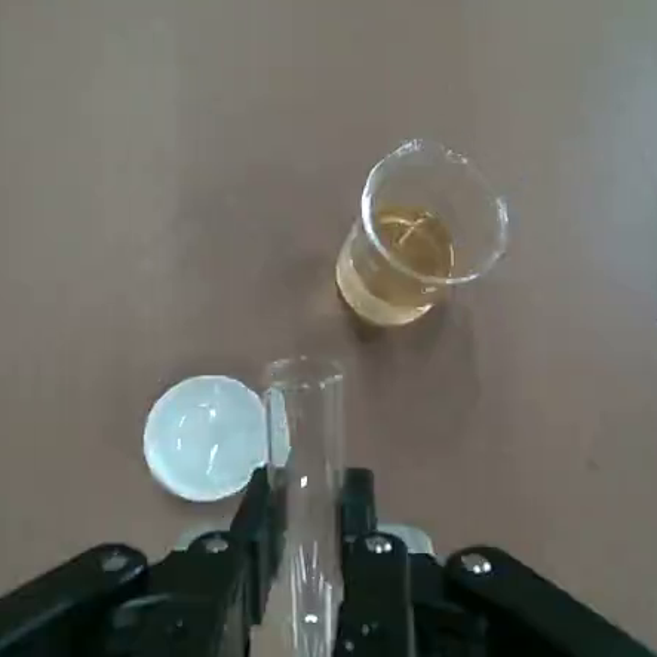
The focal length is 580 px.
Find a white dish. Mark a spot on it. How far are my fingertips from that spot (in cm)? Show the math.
Where the fingertips would meet: pixel (314, 499), depth ~ 15.6 cm
White dish: pixel (205, 438), depth ~ 31.3 cm
Forward = object depth - fingertip depth = 31.3 - 15.6 = 15.7 cm
Right of the fingertips ~ -6.8 cm
Down from the fingertips ~ 1.8 cm
Distance = sqrt(forward**2 + right**2 + down**2) = sqrt(15.7**2 + (-6.8)**2 + 1.8**2) = 17.2 cm
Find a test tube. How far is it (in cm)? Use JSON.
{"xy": [304, 426], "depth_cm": 15.7}
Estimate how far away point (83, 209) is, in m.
0.356
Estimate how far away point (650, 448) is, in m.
0.390
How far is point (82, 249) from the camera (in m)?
0.349
